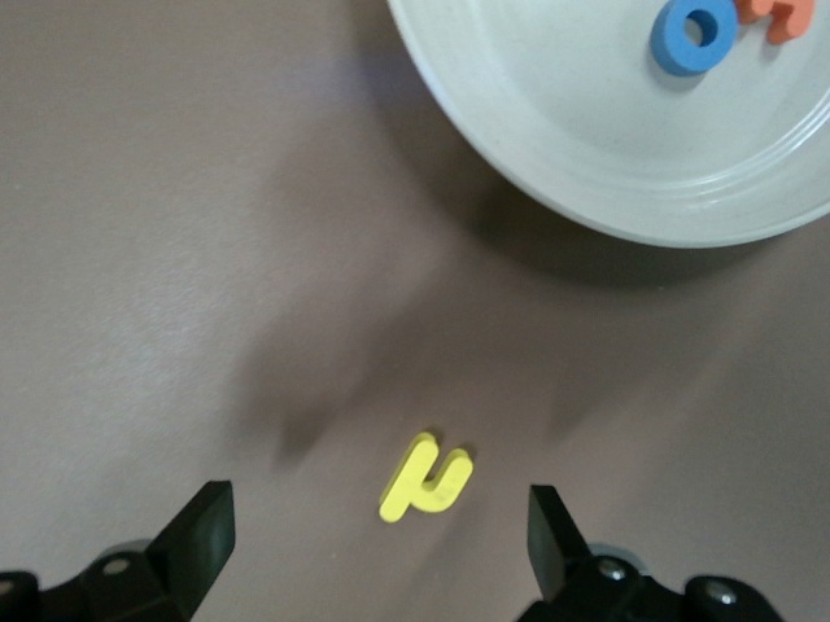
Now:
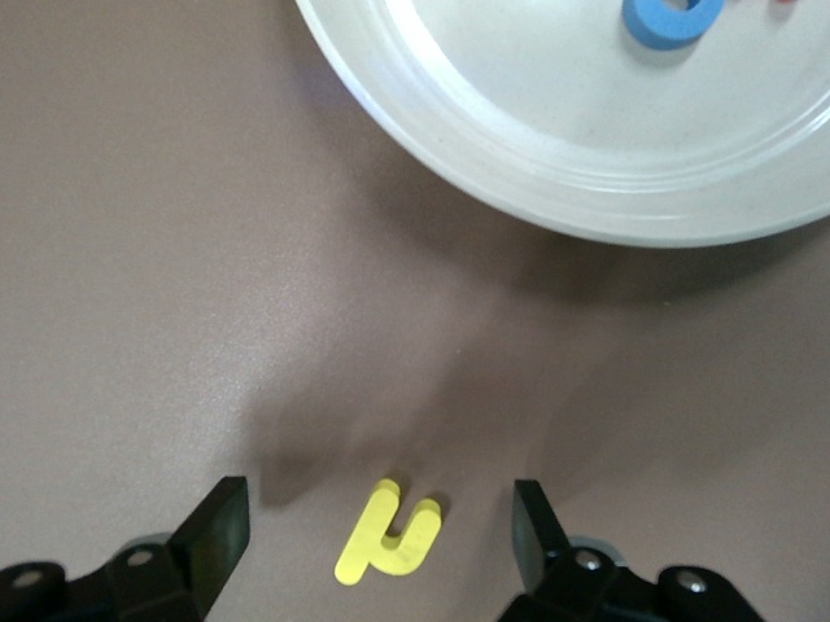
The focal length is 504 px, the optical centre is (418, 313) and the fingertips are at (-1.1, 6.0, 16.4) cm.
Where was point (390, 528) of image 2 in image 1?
[429, 473]
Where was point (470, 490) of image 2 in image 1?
[495, 442]
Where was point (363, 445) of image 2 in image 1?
[406, 403]
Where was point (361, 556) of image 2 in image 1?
[403, 497]
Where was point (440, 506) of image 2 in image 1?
[470, 454]
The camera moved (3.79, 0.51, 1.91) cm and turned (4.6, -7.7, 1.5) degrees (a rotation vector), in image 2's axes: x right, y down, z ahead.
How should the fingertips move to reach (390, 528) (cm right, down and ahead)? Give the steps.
Match in image 1: (429, 473)
Lens distortion: small
Without the rotation = (429, 473) rotated by (-4.6, 7.7, -1.5) degrees = (504, 520)
Shift in x = 504 - 390 = 114 px
Pixels from centre = 504 - 418 = 86 px
Depth = (focal length · move right - pixels from centre · move ahead) / shift = (504 · 3.79 - 86 · 1.91) / 114 = (1910.16 - 164.26) / 114 = 1745.9 / 114 = 15.3 cm
Right of the camera = (x - centre x) · depth / focal length = (390 - 418) · 15.3 / 504 = -0.9 cm
Down from the camera = (y - centre y) · depth / focal length = (528 - 313) · 15.3 / 504 = 6.5 cm
From the fingertips = (right, down, depth) - fingertips = (-0.9, 6.5, 15.3) - (-1.1, 6.0, 16.4) = (0.2, 0.5, -1.1) cm
Is that point where the fingertips would close? yes
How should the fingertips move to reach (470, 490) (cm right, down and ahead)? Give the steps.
Match in image 1: (495, 442)
Lens distortion: small
Without the rotation = (495, 442) rotated by (-4.6, 7.7, -1.5) degrees = (573, 488)
Shift in x = 573 - 470 = 103 px
Pixels from centre = 573 - 418 = 155 px
Depth = (focal length · move right - pixels from centre · move ahead) / shift = (504 · 3.79 - 155 · 1.91) / 103 = (1910.16 - 296.05) / 103 = 1614.11 / 103 = 15.7 cm
Right of the camera = (x - centre x) · depth / focal length = (470 - 418) · 15.7 / 504 = 1.6 cm
Down from the camera = (y - centre y) · depth / focal length = (490 - 313) · 15.7 / 504 = 5.5 cm
From the fingertips = (right, down, depth) - fingertips = (1.6, 5.5, 15.7) - (-1.1, 6.0, 16.4) = (2.7, -0.5, -0.7) cm
Is that point where the fingertips would close? maybe
